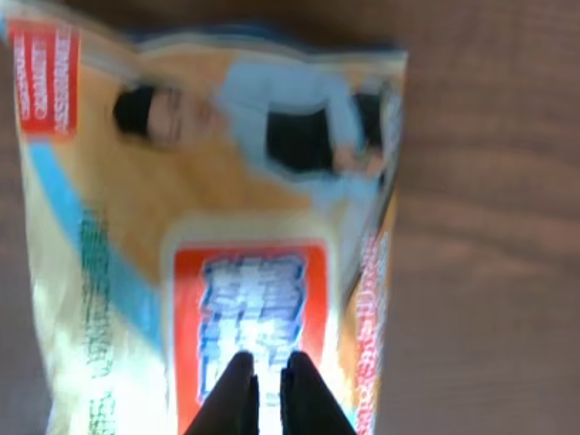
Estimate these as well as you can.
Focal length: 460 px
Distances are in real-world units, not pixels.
How far is the point at [51, 357] located from the point at [479, 73]? Reply in plain English.
=> ~17.7 centimeters
How far is the point at [302, 40] located from the point at [542, 90]? Reply in plain English.
=> ~10.0 centimeters
How far is the point at [179, 353] located from the point at [40, 202]? Reply in plain English.
=> ~5.3 centimeters
I need to know which is nearer the camera, the point at [179, 353] or the point at [479, 73]. Reply in plain English.
=> It's the point at [179, 353].
